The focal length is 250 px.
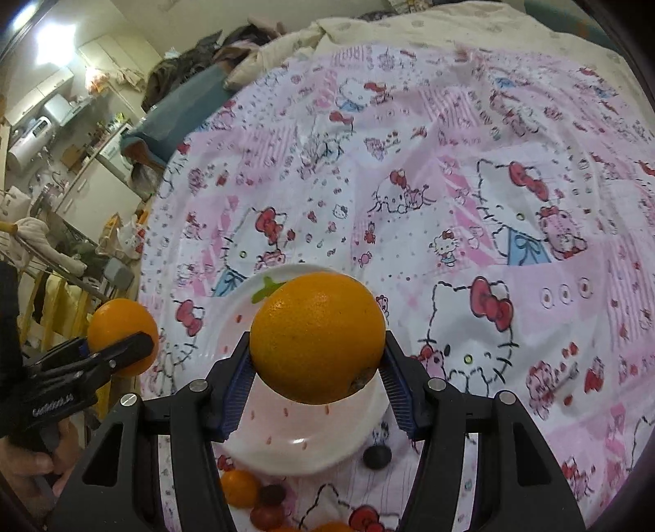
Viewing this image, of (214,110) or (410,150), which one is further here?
(214,110)

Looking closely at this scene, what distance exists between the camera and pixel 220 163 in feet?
1.32

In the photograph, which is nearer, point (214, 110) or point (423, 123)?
point (423, 123)

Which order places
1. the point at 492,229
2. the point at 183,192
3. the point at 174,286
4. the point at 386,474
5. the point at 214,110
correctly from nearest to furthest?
the point at 386,474
the point at 492,229
the point at 174,286
the point at 183,192
the point at 214,110

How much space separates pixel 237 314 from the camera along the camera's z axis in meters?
0.26

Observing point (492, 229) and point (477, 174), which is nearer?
point (492, 229)

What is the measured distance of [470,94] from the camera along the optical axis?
264 millimetres

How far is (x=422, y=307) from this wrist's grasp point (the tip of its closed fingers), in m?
0.11

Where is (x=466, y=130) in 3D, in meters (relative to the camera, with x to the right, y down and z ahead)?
(0.198, -0.190, 0.255)

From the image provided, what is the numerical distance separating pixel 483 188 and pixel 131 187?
90.6 cm

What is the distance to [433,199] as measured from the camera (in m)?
0.24

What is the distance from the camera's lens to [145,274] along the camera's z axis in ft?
1.22

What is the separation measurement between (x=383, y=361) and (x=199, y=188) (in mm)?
426

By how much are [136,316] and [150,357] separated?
0.03m

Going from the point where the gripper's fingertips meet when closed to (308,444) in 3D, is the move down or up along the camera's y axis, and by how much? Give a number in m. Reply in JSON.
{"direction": "down", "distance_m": 0.107}

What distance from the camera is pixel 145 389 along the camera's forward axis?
270 millimetres

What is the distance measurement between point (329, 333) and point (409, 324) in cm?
12.9

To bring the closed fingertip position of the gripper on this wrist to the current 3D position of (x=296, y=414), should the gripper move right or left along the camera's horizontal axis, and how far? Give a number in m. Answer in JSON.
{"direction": "left", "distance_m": 0.020}

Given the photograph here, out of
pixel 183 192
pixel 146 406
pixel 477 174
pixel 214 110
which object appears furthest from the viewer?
pixel 214 110

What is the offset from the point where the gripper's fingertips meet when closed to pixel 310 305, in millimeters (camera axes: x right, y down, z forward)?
(-4, -24, -34)

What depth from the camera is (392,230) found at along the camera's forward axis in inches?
9.69

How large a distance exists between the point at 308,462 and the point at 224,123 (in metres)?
0.54

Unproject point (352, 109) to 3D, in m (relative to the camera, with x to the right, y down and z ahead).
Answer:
(0.058, -0.271, 0.357)

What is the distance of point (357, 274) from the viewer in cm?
24.2

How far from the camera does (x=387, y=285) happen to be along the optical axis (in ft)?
0.73

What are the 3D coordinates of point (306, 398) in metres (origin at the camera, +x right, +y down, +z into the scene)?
(-0.005, 0.051, 0.093)

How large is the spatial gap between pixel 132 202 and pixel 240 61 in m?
2.17
